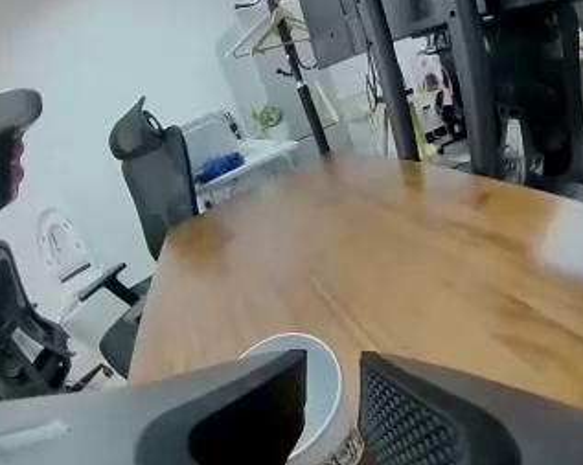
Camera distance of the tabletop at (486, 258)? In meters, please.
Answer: 0.239
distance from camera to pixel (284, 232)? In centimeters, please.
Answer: 48.3
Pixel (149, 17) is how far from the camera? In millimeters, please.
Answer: 1661
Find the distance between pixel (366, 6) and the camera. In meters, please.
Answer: 0.430
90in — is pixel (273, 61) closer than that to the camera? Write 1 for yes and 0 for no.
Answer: 1
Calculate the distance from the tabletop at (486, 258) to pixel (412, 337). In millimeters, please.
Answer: 120
